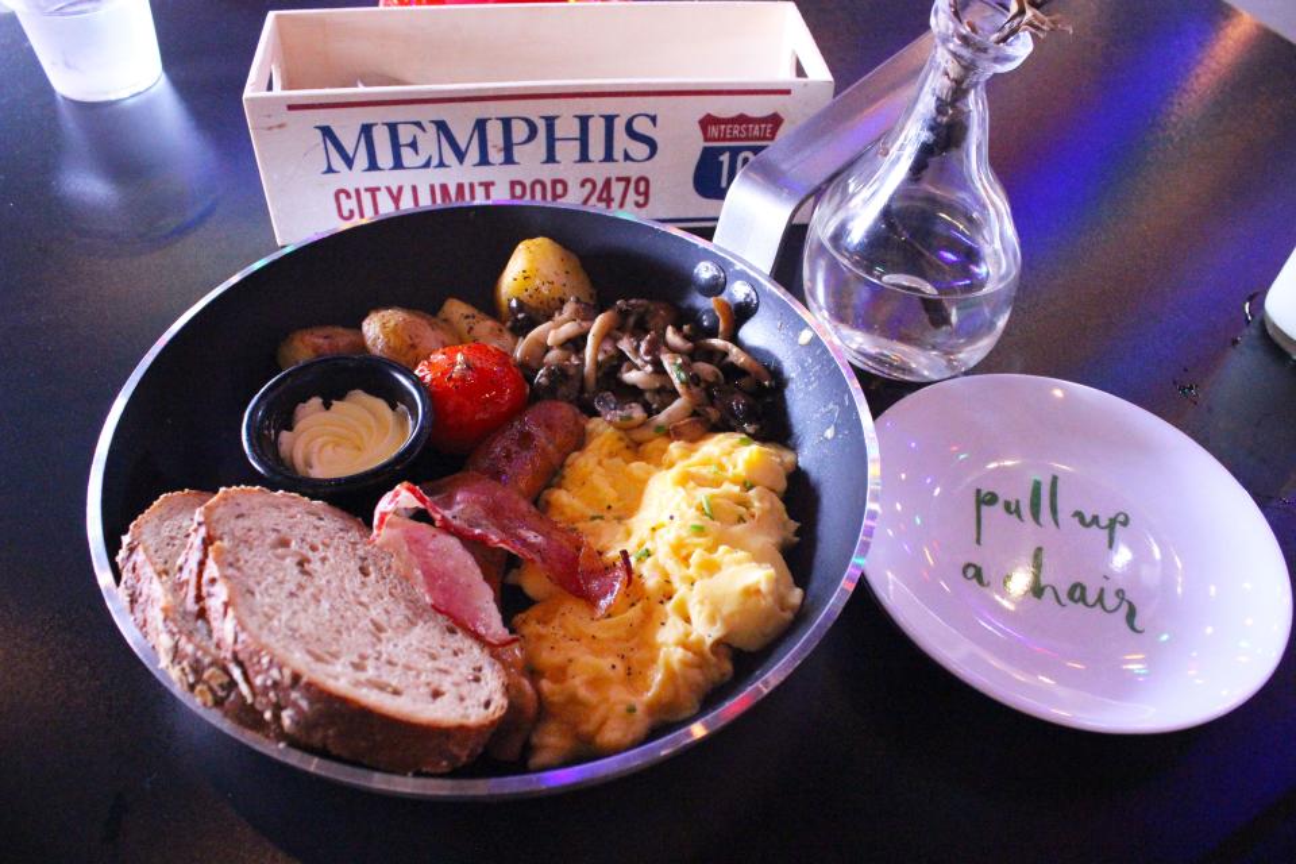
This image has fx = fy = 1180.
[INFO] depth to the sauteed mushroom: 0.45m
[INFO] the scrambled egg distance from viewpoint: 0.38m
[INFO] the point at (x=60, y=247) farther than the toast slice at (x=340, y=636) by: 0.19m
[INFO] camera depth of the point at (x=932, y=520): 0.42m
